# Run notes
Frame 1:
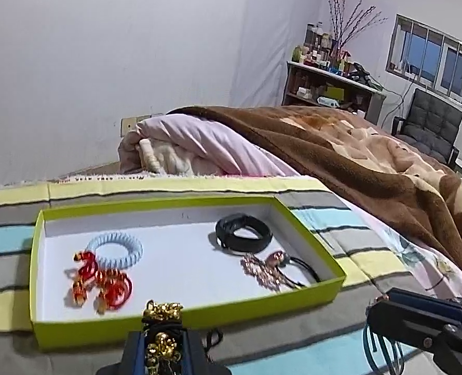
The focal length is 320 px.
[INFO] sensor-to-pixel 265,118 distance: 82.9 centimeters
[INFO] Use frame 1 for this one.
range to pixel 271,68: 224.1 centimeters
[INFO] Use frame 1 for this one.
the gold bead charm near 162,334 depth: 11.2 centimeters
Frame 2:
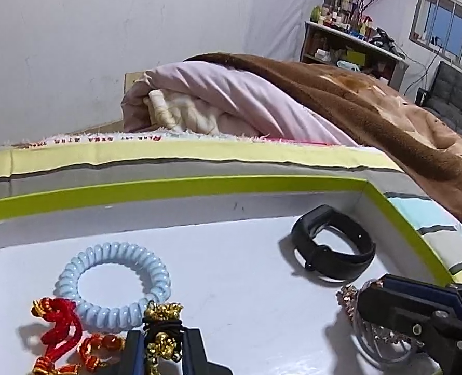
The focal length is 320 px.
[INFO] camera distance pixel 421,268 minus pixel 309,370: 6.6 centimeters
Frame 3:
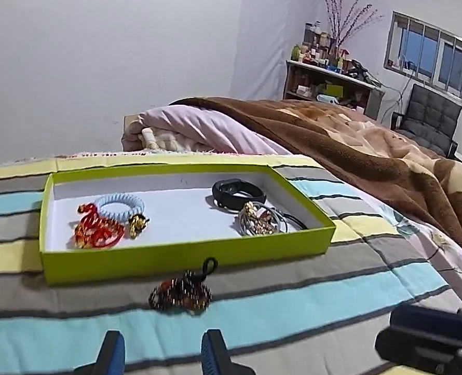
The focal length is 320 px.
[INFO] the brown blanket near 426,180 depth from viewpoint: 72.5 centimeters
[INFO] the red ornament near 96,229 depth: 27.1 centimeters
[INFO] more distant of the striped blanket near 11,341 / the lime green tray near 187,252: The lime green tray
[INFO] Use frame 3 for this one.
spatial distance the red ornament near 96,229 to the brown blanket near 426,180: 78.5 centimeters
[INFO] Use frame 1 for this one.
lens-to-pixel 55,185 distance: 38.2 centimeters
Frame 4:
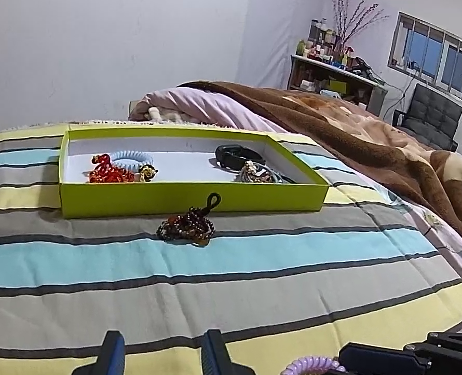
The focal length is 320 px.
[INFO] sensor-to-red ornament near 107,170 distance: 30.7 centimeters
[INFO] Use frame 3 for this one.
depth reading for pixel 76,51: 113.5 centimeters
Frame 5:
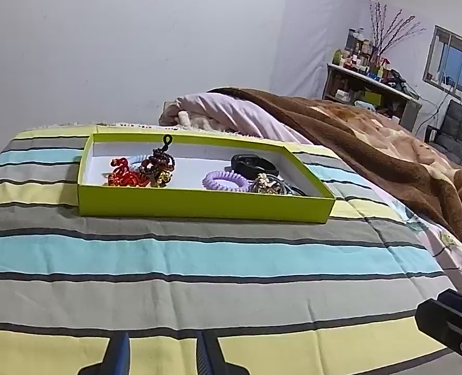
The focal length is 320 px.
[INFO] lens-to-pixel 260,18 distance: 172.0 centimeters
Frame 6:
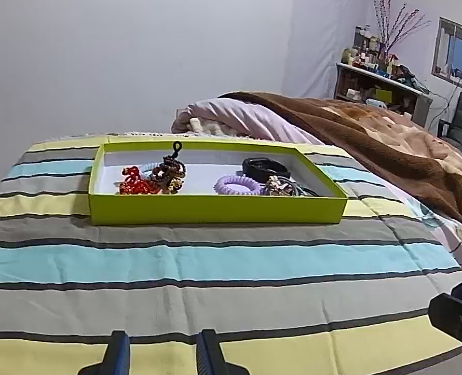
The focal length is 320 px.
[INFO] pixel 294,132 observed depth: 73.7 centimeters
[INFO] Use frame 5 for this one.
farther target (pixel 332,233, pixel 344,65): Pixel 344,65
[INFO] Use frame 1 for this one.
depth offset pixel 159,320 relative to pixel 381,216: -53.7 centimeters
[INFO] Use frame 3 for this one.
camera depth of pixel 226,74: 191.5 centimeters
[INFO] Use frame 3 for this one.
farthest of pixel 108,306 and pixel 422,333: Pixel 108,306
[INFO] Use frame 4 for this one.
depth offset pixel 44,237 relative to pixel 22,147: -14.6 centimeters
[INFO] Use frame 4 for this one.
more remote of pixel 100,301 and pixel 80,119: Pixel 80,119
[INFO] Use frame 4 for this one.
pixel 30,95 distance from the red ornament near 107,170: 107.6 centimeters
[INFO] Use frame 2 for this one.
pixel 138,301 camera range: 13.3 centimeters
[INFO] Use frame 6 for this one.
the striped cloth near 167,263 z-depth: 25.3 centimeters
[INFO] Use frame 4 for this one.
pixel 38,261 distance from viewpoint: 19.2 centimeters
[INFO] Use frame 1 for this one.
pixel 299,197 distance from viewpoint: 49.4 centimeters
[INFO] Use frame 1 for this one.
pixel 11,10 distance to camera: 81.9 centimeters
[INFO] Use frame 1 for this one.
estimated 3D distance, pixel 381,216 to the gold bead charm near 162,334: 65.1 centimeters
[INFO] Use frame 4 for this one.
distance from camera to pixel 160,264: 22.1 centimeters
